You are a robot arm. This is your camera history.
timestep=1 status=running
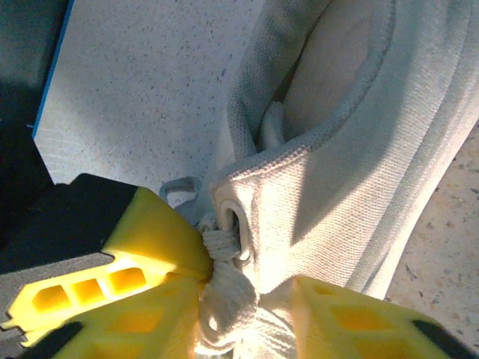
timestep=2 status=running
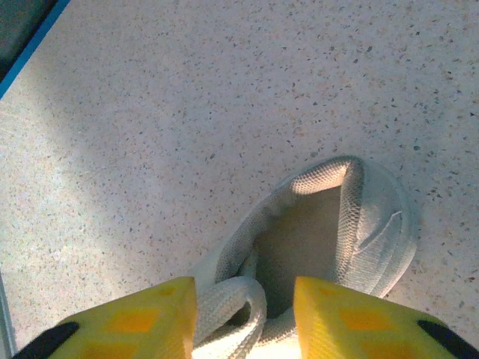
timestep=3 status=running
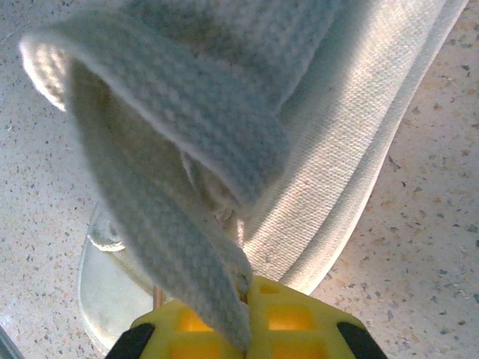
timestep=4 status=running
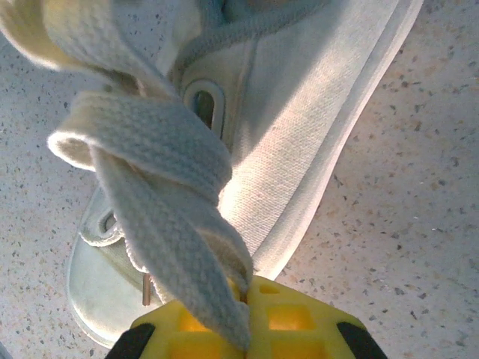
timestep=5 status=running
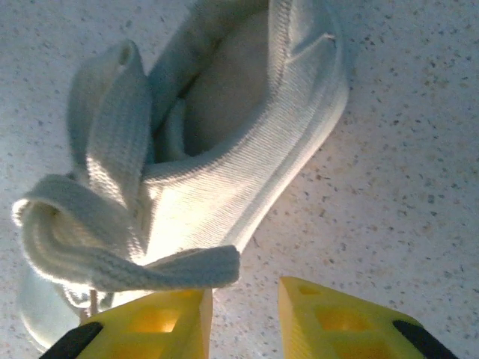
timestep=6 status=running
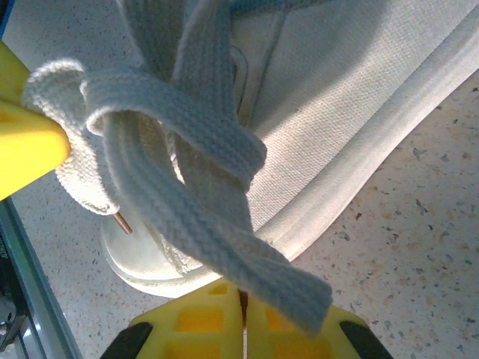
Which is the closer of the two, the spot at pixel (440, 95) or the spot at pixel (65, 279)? The spot at pixel (440, 95)
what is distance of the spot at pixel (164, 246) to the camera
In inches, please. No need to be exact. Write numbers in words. Five inches
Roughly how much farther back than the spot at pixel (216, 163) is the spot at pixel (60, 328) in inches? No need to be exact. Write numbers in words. Eight inches
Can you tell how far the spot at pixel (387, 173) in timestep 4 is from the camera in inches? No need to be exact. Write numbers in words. Six inches
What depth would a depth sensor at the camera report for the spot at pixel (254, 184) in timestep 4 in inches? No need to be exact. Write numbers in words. Four inches
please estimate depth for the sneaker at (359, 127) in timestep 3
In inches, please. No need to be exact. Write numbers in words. Four inches
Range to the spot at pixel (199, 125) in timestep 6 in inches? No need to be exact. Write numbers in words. Three inches
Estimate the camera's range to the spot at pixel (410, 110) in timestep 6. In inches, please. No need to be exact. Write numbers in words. Five inches
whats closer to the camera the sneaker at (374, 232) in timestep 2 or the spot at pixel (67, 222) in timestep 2 The sneaker at (374, 232) in timestep 2
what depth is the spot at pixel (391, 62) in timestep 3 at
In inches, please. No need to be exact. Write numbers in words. Four inches
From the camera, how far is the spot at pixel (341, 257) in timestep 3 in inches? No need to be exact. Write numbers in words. Five inches
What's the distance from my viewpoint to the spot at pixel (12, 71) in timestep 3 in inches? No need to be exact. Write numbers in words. Eight inches
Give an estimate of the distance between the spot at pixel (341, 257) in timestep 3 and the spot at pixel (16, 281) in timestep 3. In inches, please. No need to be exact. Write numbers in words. Nine inches
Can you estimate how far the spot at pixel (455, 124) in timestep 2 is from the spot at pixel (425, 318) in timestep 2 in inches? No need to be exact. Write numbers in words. Six inches
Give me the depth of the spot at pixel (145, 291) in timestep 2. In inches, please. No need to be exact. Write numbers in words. Three inches
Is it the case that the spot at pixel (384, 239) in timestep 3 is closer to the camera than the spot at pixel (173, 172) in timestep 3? No
